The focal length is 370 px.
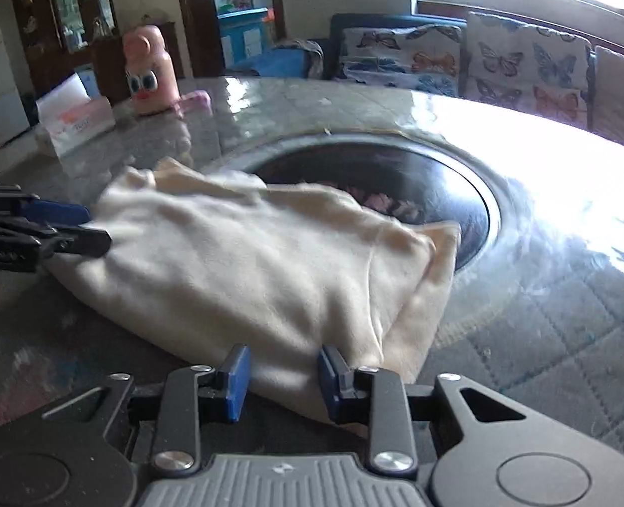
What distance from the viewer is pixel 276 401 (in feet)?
0.543

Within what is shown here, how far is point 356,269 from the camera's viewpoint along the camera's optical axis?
0.702 ft

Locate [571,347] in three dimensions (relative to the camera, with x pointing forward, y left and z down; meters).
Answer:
(0.179, -0.157, 0.055)

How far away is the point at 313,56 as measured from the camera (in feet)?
5.432

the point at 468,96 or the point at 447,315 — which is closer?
the point at 447,315

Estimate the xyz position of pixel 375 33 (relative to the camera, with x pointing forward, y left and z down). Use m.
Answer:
(1.612, -0.333, -1.096)

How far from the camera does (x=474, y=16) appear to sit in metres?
1.374

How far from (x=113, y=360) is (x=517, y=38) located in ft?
6.050

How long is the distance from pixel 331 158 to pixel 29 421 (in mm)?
364

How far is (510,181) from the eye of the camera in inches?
12.93

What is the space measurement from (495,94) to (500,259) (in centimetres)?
156.3

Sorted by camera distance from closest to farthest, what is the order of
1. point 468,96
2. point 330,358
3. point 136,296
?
point 330,358 < point 136,296 < point 468,96

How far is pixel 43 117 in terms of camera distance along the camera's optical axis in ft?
1.473

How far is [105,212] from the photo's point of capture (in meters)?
0.286

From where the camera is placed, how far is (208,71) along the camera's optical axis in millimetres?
2626

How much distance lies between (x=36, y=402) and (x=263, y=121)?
0.419 metres

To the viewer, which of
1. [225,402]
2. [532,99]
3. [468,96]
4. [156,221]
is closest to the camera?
[225,402]

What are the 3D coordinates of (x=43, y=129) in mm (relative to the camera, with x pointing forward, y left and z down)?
(448, 415, -200)

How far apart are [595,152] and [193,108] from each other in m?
0.616

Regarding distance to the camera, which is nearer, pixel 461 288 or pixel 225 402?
pixel 225 402

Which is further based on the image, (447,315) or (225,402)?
(447,315)

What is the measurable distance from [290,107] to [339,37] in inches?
61.57

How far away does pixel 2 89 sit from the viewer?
289.3 centimetres
